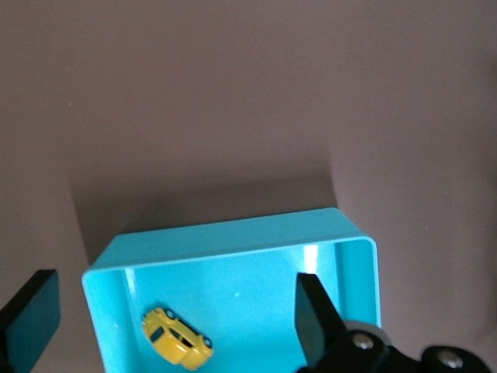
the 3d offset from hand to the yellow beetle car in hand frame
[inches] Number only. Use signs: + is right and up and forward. (-1.1, -10.1, 13.6)
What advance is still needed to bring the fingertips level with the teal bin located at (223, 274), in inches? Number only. 14.5
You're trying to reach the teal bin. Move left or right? right
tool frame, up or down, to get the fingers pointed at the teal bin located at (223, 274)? down
